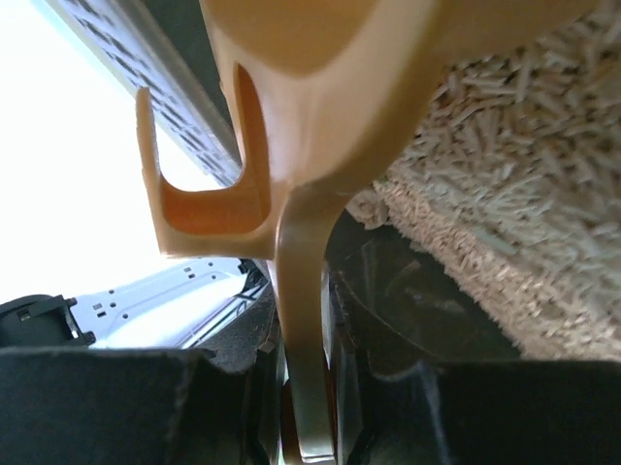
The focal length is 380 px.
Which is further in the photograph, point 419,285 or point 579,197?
point 419,285

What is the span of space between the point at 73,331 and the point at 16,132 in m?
0.437

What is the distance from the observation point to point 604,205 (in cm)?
6.8

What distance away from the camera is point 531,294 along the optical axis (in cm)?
10.9

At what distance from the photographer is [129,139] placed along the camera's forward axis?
0.700 m

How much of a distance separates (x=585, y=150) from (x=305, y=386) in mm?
74

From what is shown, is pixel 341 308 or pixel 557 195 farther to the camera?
pixel 341 308

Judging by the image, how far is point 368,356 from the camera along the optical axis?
74 millimetres

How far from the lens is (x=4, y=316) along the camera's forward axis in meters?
0.366

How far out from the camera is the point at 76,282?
0.767 metres

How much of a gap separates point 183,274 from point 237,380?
0.447 meters

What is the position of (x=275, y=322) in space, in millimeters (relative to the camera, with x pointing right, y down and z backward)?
(-10, 22, -95)

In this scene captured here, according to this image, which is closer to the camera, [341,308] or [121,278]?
[341,308]

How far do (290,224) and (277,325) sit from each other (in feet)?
0.106

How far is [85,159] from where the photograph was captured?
0.683 metres

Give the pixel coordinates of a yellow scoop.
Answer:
[291,117]

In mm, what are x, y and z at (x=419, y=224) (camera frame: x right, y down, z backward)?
(42, -3, -151)

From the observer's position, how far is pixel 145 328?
17.30 inches
